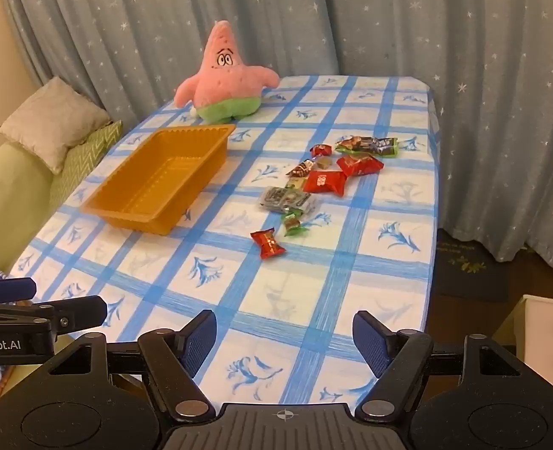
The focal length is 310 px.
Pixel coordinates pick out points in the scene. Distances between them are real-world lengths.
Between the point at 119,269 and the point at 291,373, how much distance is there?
0.321 m

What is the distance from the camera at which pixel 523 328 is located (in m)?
0.629

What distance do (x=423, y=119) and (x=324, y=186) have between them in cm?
30.4

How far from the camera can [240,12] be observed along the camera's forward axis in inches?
33.68

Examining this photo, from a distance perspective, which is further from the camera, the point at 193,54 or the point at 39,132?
the point at 39,132

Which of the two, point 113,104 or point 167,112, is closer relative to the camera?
point 167,112

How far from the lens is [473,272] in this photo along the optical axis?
109.4 cm

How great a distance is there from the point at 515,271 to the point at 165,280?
1300 mm

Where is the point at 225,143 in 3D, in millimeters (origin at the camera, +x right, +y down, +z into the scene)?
(-96, -152, 579)

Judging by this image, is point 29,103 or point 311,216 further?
point 29,103

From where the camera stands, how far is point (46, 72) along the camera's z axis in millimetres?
1202

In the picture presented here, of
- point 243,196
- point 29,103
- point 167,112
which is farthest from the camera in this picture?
point 29,103

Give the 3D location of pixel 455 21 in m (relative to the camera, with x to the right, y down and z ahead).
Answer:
(0.476, -0.558, 0.630)

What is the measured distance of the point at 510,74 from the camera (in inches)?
25.98

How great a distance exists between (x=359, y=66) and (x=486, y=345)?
0.969 meters

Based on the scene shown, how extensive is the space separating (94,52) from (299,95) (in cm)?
103.0

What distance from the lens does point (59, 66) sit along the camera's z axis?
119.1cm

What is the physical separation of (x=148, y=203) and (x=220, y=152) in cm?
16.7

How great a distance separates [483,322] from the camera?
0.950 m

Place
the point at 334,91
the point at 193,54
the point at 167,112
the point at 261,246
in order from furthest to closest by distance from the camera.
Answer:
the point at 193,54 > the point at 167,112 > the point at 334,91 > the point at 261,246

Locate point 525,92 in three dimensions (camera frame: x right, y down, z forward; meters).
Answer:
(0.725, -0.403, 0.662)

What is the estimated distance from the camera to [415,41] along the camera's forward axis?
71.4 cm

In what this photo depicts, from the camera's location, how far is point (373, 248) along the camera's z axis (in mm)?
385
